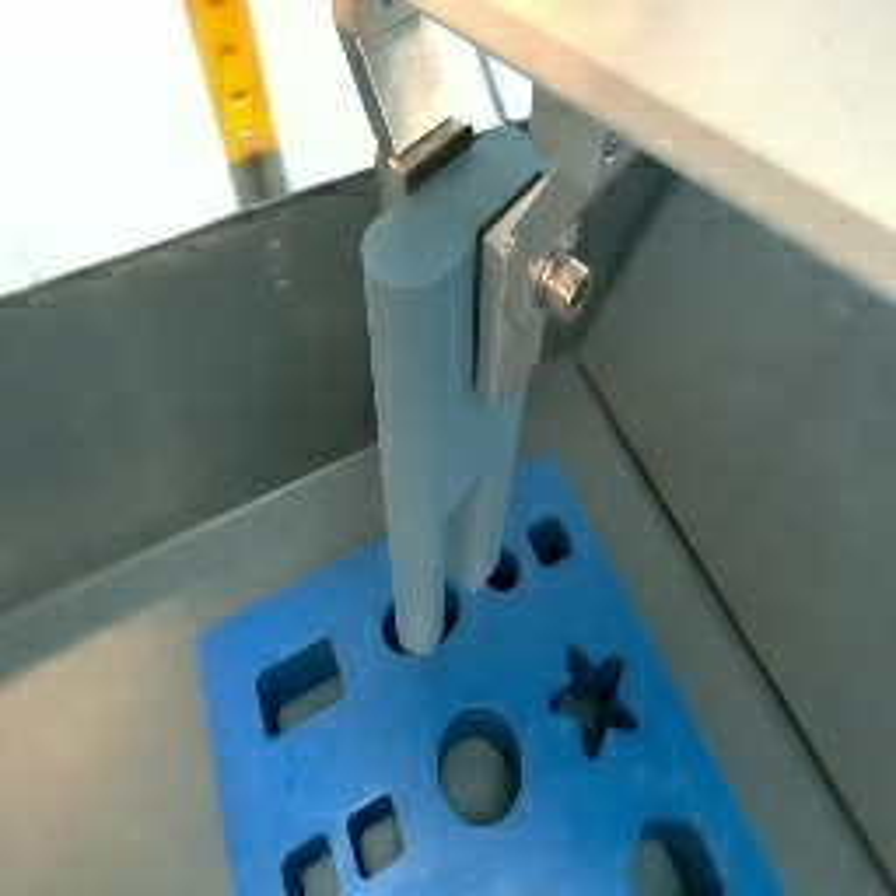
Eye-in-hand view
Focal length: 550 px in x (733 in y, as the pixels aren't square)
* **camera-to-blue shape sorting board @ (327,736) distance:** 11 inches
